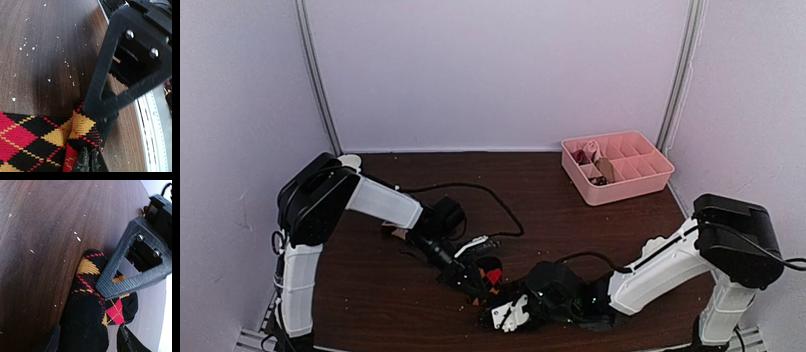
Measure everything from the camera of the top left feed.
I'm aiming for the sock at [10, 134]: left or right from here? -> Pretty sure it's left.
